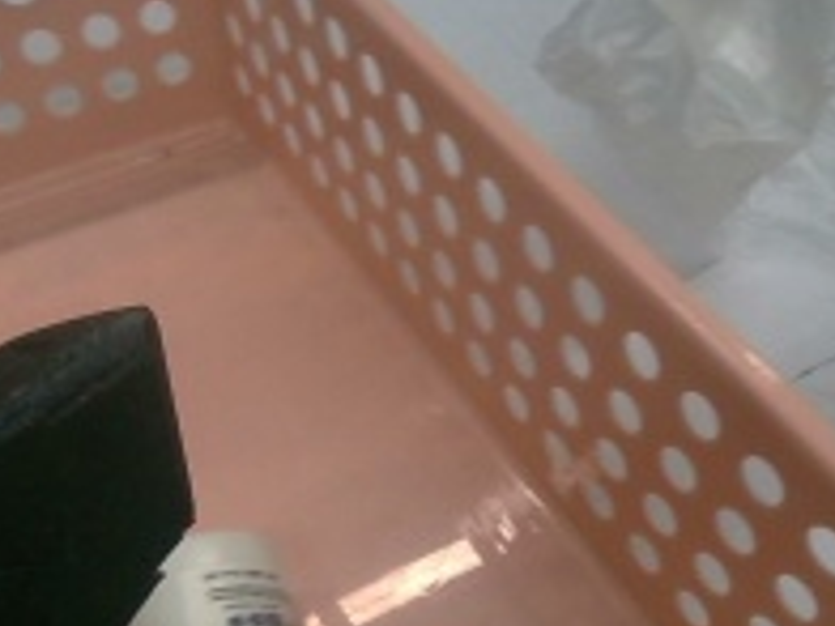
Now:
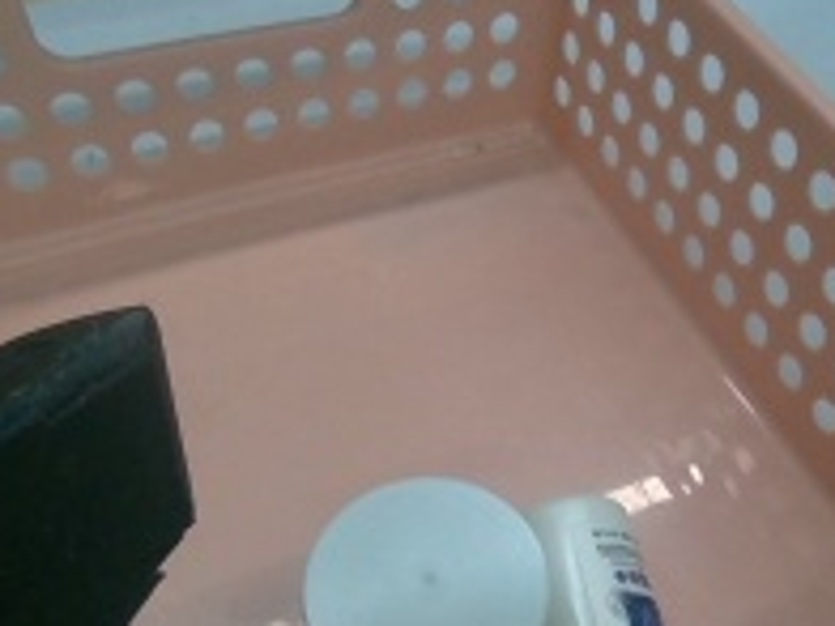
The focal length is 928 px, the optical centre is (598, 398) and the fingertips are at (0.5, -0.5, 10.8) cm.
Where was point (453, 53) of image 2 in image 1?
[102, 50]
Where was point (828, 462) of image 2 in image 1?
[531, 453]
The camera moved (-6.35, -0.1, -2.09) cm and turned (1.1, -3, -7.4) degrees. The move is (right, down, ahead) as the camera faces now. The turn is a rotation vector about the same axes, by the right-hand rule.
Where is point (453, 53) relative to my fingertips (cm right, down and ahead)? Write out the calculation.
In image 1: (102, 50)
Lens distortion: small
Without the rotation = (102, 50) rotated by (-1.1, 3, 7.4) degrees = (212, 23)
Parallax in x = 212 − 453 = -241 px
Pixels from centre = 212 − 598 = -386 px
Depth = (focal length × move right − pixels from centre × move ahead) ÷ parallax = (928 × (-6.35) − (-386) × (-2.09)) ÷ (-241) = (-5892.8 − 806.74) ÷ (-241) = -6699.54 ÷ (-241) = 27.8 cm
Right of the camera = (x − centre x) × depth ÷ focal length = (453 − 598) × 27.8 ÷ 928 = -4.3 cm
Down from the camera = (y − centre y) × depth ÷ focal length = (53 − 398) × 27.8 ÷ 928 = -10.3 cm
Offset = (right, down, depth) − fingertips = (-4.3, -10.3, 27.8) − (0.5, -0.5, 10.8) = (-4.8, -9.8, 17.0) cm
If I closed now, would that point be between the fingertips? no
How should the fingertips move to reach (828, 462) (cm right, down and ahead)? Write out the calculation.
In image 1: (531, 453)
Lens distortion: small
Without the rotation = (531, 453) rotated by (-1.1, 3, 7.4) degrees = (572, 465)
Parallax in x = 572 − 828 = -256 px
Pixels from centre = 572 − 598 = -26 px
Depth = (focal length × move right − pixels from centre × move ahead) ÷ parallax = (928 × (-6.35) − (-26) × (-2.09)) ÷ (-256) = (-5892.8 − 54.34) ÷ (-256) = -5947.14 ÷ (-256) = 23.2 cm
Right of the camera = (x − centre x) × depth ÷ focal length = (828 − 598) × 23.2 ÷ 928 = 5.8 cm
Down from the camera = (y − centre y) × depth ÷ focal length = (462 − 398) × 23.2 ÷ 928 = 1.6 cm
Offset = (right, down, depth) − fingertips = (5.8, 1.6, 23.2) − (0.5, -0.5, 10.8) = (5.3, 2.1, 12.4) cm
If I closed now, would that point be between the fingertips? no
